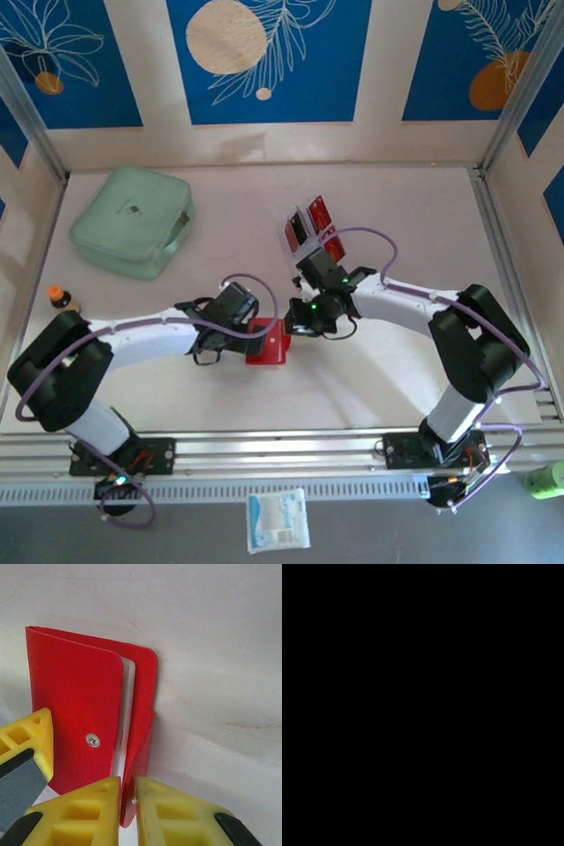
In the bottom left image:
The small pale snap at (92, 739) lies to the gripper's left.
